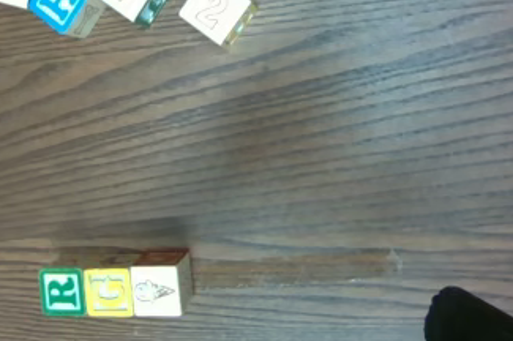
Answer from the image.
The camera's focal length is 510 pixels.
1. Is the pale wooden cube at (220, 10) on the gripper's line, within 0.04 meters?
yes
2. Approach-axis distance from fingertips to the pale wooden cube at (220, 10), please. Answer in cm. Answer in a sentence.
The forward distance from the fingertips along the tool axis to the pale wooden cube at (220, 10) is 21.1 centimeters.
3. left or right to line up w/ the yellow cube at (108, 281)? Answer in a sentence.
To grasp the yellow cube at (108, 281), the jaws have to slide left.
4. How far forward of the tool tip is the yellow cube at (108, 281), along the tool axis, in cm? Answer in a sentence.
Along the gripper's pointing direction, the yellow cube at (108, 281) lies ahead of the fingertips by 16.9 centimeters.
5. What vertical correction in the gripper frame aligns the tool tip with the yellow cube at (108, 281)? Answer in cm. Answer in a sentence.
The up/down offset of the yellow cube at (108, 281) from the tool axis, in the gripper's own frame, is 14.4 centimeters down.
